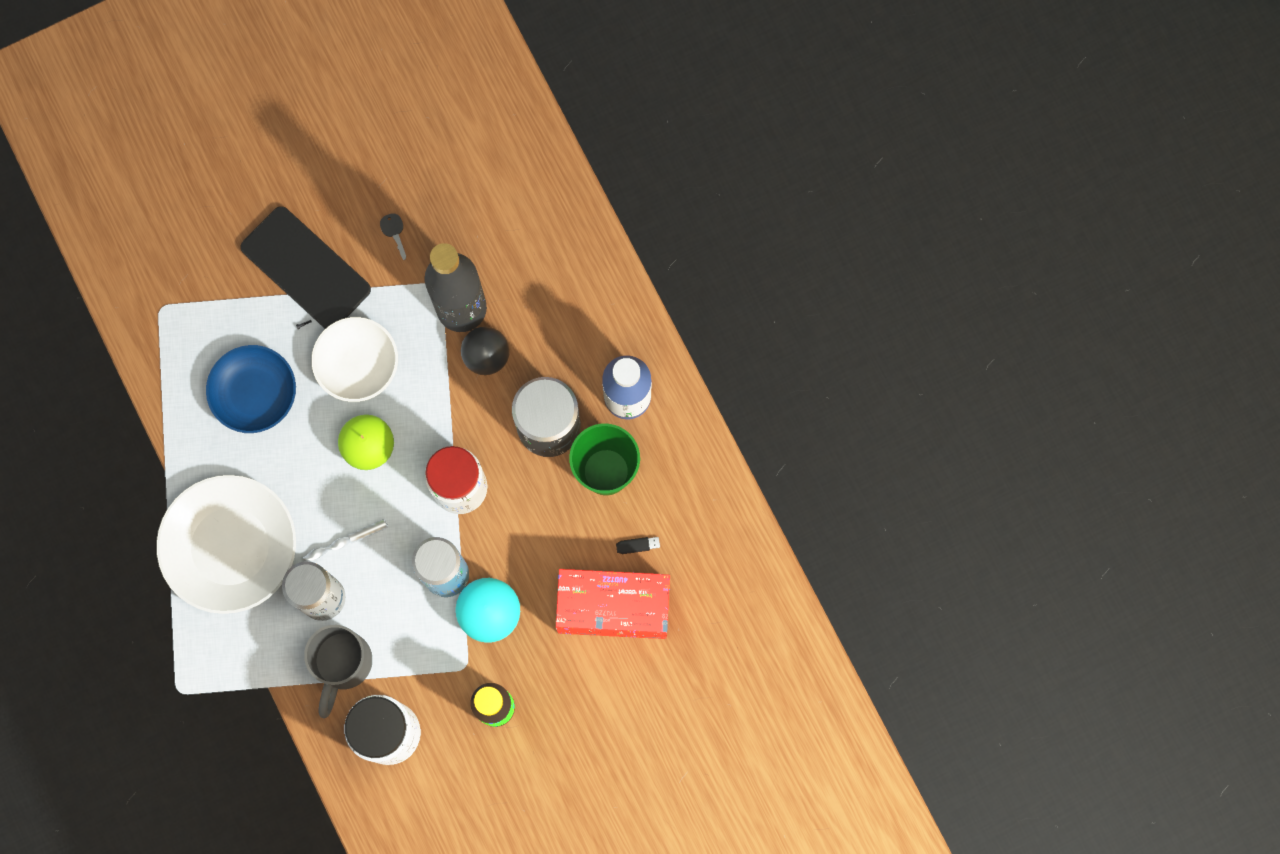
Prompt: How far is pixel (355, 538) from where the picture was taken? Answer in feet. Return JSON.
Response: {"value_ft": 8.3}

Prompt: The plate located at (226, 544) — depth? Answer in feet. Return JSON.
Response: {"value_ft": 8.4}

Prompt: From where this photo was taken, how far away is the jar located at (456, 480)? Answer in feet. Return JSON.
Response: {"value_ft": 8.1}

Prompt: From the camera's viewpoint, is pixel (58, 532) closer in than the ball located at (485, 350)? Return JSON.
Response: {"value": false}

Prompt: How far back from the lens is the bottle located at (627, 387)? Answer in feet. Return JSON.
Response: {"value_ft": 8.1}

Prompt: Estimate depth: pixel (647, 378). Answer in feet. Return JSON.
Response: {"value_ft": 8.1}

